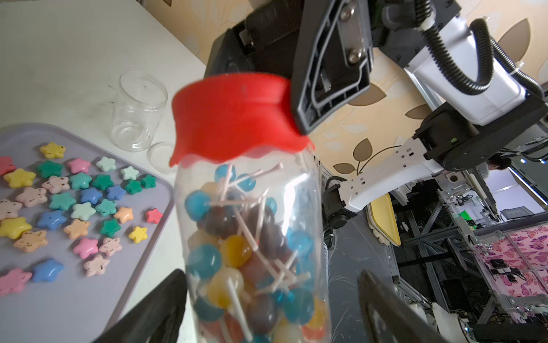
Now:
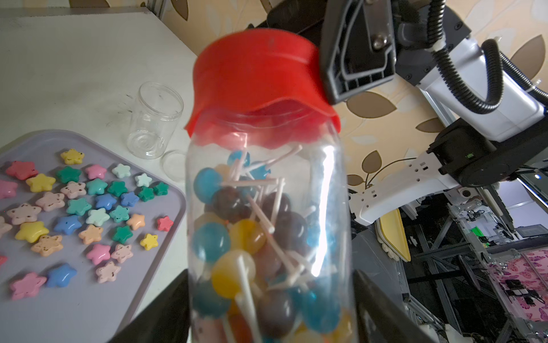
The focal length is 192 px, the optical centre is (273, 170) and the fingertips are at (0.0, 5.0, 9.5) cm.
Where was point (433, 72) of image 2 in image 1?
[422, 53]
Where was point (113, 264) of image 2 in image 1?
[101, 258]
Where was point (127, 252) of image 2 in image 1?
[115, 245]
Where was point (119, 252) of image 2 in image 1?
[107, 245]
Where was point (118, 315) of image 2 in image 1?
[108, 309]
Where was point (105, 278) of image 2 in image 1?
[94, 271]
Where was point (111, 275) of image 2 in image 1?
[100, 268]
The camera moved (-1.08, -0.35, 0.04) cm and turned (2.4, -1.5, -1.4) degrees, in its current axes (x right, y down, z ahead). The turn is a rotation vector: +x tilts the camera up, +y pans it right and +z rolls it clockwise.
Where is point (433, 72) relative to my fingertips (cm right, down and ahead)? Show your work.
Same point in image 1: (422, 53)
Lens distortion: small
Without the rotation = (422, 53) rotated by (-2.4, 1.5, 1.4) degrees = (429, 65)
Shift in y = 65 - 72 = -7 px, too small to triangulate
Depth by eye ~ 21.6 cm
Right of the camera ~ 18.0 cm
Down from the camera ~ -10.3 cm
Offset = (right, down, depth) - fingertips = (18.0, -10.3, 21.6) - (0.0, 5.0, 9.5) = (18.0, -15.3, 12.1) cm
Would closing now pinch that exact spot? no
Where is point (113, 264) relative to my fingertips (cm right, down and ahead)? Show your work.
Same point in image 1: (101, 258)
Lens distortion: small
Without the rotation = (101, 258) rotated by (-2.4, 1.5, 1.4) degrees = (104, 262)
Shift in x = 104 - 113 = -9 px, too small to triangulate
Depth by eye ~ 25.0 cm
Right of the camera ~ -21.0 cm
Down from the camera ~ 11.5 cm
Offset = (right, down, depth) - fingertips = (-21.0, 11.5, 25.0) - (0.0, 5.0, 9.5) = (-21.0, 6.5, 15.5) cm
Would closing now pinch that exact spot? no
